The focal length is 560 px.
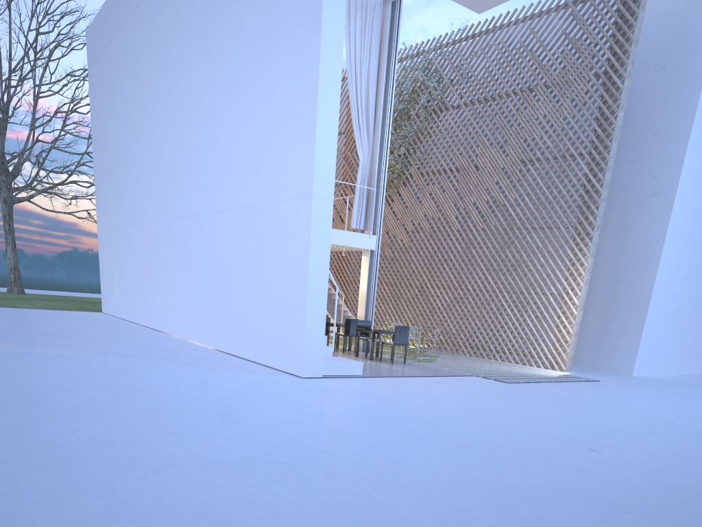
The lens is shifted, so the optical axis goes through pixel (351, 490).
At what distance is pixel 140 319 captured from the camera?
28.0 ft

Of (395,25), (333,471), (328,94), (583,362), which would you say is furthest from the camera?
(583,362)

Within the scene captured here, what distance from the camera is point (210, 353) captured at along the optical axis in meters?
5.90

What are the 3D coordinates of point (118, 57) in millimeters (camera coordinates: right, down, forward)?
(-3236, -6036, 7866)

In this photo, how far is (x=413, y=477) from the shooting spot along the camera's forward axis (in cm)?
237

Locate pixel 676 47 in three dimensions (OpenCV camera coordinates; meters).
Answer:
(3.77, -5.12, 6.53)

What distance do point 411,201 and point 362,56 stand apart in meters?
2.50

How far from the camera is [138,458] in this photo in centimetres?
231

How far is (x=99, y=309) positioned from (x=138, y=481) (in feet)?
36.2

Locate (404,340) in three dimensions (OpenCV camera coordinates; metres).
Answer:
(0.59, -1.66, 6.27)

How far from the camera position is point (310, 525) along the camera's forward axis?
1791 millimetres

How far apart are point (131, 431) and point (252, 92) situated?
3.84 meters

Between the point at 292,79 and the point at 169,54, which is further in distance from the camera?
the point at 169,54

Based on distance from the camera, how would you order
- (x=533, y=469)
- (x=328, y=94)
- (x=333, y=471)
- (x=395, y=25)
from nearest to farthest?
(x=333, y=471), (x=533, y=469), (x=328, y=94), (x=395, y=25)

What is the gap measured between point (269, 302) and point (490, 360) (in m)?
3.72

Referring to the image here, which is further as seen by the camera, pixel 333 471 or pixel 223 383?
pixel 223 383

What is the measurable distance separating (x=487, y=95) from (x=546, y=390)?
4.65 m

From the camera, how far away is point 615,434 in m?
3.61

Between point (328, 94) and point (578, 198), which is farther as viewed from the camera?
point (578, 198)

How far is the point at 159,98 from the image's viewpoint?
22.2ft

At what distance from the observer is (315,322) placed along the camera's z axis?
15.3ft

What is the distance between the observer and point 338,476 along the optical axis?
7.54 ft

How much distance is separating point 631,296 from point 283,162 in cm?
498
